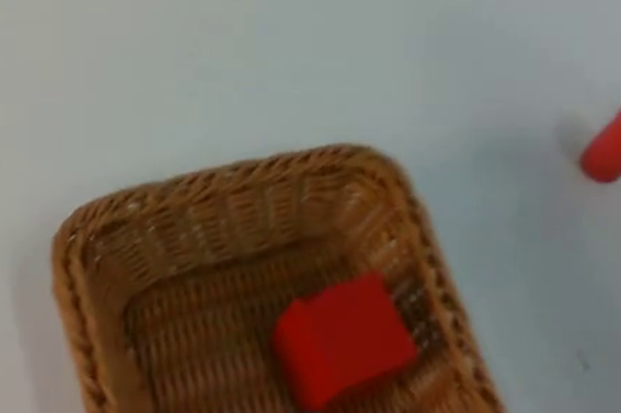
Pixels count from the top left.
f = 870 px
width across the cube at x=343, y=337	6.5 cm
range to the basket at x=220, y=180	44.9 cm
